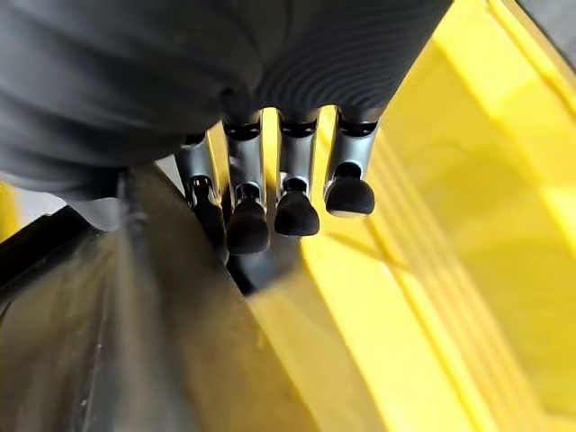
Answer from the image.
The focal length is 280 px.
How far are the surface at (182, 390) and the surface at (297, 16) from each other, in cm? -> 6.9 centimeters
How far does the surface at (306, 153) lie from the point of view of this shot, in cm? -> 12.5 centimeters
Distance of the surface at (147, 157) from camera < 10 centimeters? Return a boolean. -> True
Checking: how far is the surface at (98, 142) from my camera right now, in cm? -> 6.9 centimeters
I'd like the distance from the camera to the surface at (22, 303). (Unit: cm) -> 15.4 centimeters
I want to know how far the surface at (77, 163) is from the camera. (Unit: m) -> 0.074 meters
